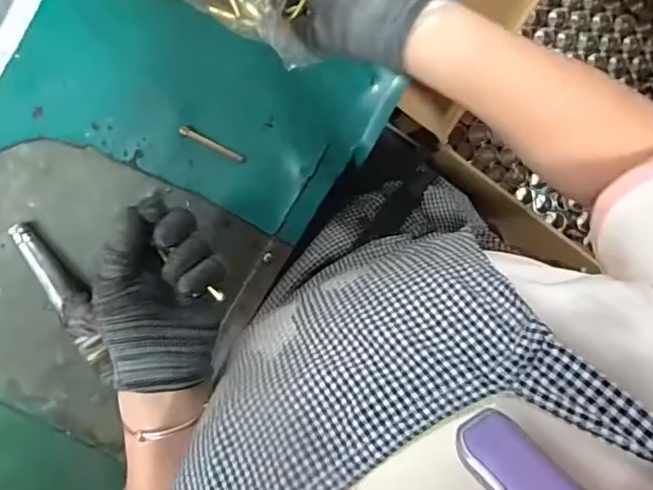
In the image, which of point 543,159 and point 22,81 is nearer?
point 543,159

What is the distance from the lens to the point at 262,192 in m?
0.470

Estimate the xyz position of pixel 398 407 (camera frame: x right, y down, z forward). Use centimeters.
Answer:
(3.3, 7.3, 24.0)

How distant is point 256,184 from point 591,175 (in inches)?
10.58

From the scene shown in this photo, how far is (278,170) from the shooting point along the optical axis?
1.528 feet

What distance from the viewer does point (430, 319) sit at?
0.255 m

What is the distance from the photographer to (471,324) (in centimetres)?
24.4

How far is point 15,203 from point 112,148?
3.89 inches

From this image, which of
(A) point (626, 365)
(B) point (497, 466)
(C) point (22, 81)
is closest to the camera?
(B) point (497, 466)

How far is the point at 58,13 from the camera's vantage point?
44.0cm

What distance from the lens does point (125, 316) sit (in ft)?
1.131

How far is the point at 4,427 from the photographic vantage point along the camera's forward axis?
50.9 centimetres

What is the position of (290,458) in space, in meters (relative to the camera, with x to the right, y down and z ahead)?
(-0.017, 0.100, 0.253)

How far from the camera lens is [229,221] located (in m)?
0.469

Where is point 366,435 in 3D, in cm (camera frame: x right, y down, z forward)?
(1.8, 8.6, 24.2)

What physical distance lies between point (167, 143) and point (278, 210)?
111mm

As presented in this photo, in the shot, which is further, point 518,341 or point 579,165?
point 579,165

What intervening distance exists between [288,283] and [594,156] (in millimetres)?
270

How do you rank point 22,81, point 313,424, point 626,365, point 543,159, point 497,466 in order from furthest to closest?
point 22,81 > point 543,159 > point 313,424 > point 626,365 > point 497,466

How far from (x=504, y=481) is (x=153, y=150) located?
38.8 centimetres

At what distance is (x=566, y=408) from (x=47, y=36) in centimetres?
46.8

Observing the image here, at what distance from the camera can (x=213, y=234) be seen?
1.525 ft

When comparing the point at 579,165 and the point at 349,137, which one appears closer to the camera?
the point at 579,165
